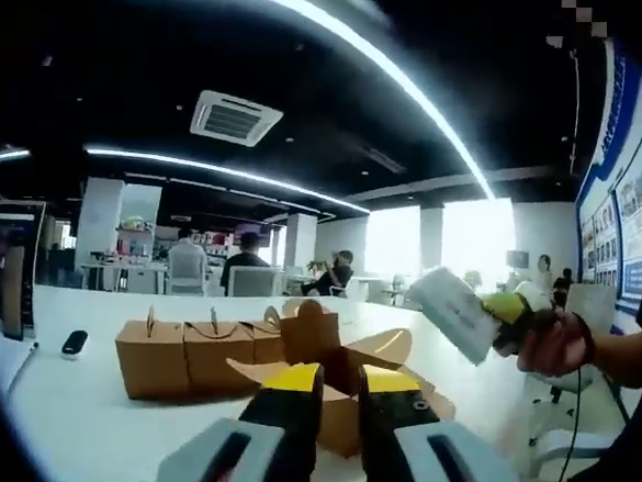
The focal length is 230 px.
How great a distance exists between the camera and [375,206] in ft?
17.918

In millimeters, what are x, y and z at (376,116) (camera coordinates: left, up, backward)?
(-650, 1517, -2463)

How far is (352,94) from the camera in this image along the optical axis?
2.109 meters

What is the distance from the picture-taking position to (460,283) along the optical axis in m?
0.178

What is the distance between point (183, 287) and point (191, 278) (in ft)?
0.474

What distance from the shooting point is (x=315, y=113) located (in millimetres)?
2484

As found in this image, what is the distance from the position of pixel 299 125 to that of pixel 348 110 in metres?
0.689

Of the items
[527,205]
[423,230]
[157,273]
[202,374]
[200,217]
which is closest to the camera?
[202,374]

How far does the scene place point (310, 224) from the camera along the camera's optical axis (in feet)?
19.141

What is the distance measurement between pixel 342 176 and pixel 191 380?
430.8 centimetres

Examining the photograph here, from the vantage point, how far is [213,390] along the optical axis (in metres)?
0.244

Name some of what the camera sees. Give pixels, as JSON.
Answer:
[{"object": "open paper box", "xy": [339, 390]}]

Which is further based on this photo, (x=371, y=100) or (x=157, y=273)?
(x=157, y=273)

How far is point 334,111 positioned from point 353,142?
0.744 metres

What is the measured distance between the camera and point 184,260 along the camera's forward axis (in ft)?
7.853

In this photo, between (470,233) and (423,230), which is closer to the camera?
(470,233)

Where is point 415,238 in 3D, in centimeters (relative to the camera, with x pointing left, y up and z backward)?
(-205.6, 6.9, -477.0)

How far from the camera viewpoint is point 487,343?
0.151 meters
